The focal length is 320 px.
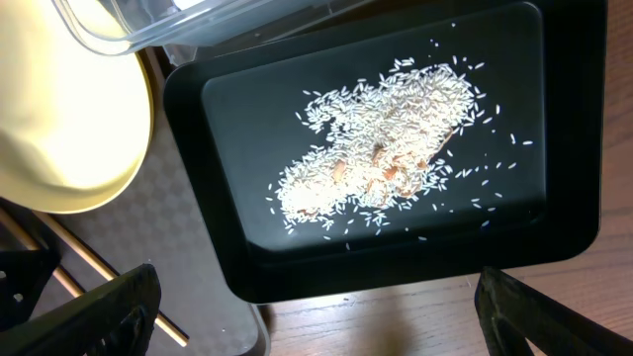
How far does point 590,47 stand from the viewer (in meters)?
0.196

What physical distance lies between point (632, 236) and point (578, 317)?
28.1cm

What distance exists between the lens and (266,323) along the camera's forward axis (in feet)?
1.030

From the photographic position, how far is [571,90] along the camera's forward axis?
0.213 m

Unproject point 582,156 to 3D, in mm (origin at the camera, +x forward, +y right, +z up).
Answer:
(217, 183, 14)

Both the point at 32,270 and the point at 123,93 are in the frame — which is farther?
the point at 32,270

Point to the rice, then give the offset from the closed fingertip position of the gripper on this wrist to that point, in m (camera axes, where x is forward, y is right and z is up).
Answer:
[385, 138], offset (0.148, 0.054, 0.063)

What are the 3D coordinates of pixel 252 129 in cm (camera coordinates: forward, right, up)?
(25.1, -4.8, 3.7)

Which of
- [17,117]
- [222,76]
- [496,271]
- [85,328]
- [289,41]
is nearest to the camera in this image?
[85,328]

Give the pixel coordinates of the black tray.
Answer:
(188, 148)

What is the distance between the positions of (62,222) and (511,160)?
38.8 cm

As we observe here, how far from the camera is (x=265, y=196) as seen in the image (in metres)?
0.268

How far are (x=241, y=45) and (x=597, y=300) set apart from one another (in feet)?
1.196

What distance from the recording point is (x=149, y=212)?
281 millimetres

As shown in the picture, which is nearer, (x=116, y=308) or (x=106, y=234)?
(x=116, y=308)

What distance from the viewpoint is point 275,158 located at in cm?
25.7

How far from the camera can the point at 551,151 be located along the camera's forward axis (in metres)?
0.236

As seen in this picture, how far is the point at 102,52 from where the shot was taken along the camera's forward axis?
14.3cm

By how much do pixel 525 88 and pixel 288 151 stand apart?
0.179m
